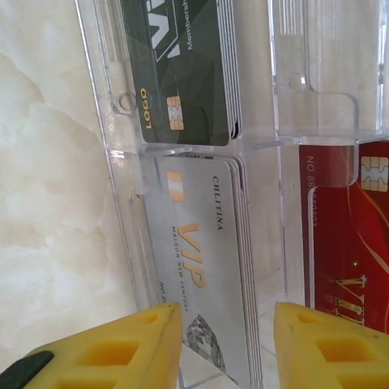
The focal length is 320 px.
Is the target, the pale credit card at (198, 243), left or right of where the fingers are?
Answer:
Left.
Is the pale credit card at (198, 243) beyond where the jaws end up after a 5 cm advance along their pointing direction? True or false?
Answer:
False.
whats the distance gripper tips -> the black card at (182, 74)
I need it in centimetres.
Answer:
About 8 cm.
